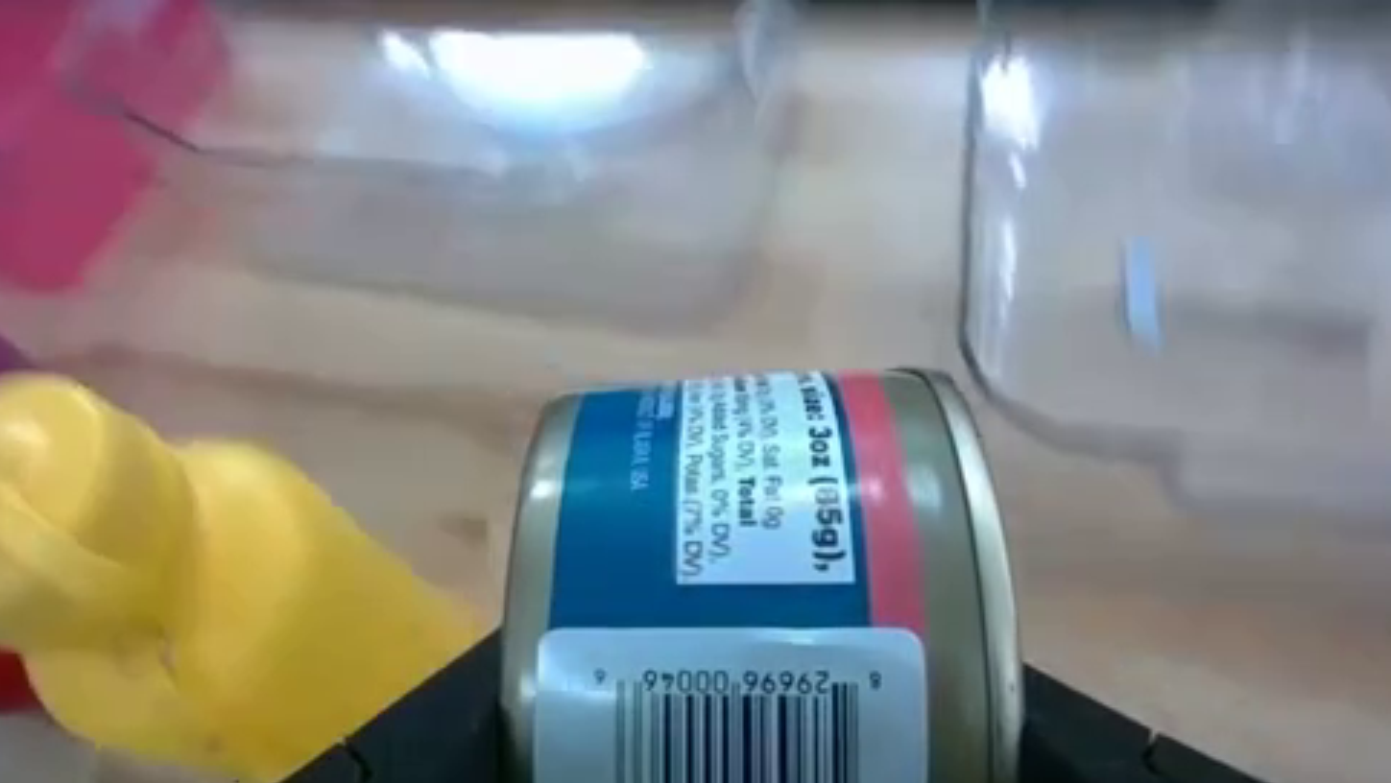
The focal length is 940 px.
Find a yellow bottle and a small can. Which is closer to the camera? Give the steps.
Yellow bottle: pixel (223, 628), depth ~ 18.1 cm
Small can: pixel (758, 692), depth ~ 8.0 cm
Compare the depths: 8.0 < 18.1
Answer: small can
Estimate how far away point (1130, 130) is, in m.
0.353
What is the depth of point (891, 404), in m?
0.097
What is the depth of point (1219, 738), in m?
0.266
